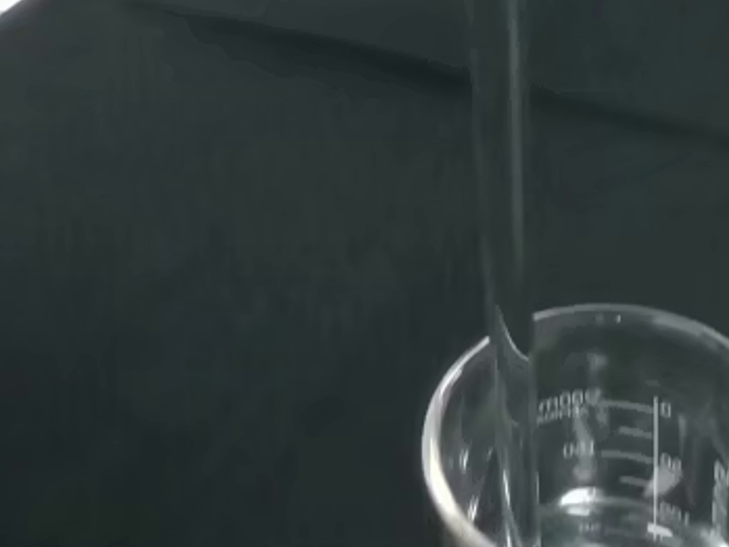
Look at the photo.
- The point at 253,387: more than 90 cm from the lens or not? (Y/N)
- N
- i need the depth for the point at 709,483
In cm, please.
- ~27.4 cm
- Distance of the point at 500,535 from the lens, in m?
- ~0.282 m
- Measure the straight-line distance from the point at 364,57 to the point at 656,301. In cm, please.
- ~17.2 cm
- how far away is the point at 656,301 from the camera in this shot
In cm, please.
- ~39.3 cm
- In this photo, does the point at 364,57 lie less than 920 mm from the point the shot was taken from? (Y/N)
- Y
